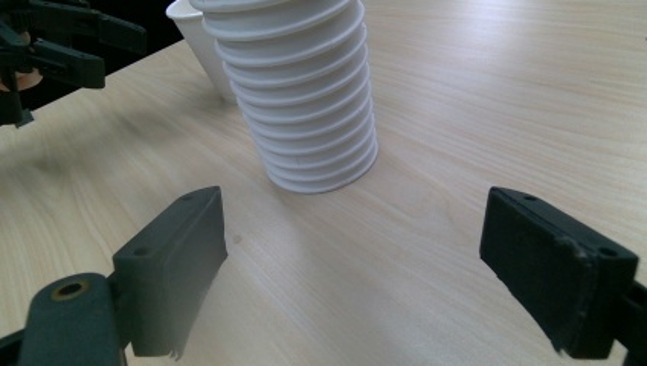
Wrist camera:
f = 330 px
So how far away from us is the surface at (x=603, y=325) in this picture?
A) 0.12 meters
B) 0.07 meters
B)

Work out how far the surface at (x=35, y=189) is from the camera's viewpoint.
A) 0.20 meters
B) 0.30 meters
B)

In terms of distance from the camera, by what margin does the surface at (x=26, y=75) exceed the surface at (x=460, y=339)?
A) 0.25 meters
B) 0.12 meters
B)

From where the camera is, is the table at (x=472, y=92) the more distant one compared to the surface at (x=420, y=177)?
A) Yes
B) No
A)

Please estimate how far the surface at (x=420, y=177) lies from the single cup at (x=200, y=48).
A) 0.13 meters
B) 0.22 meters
B)

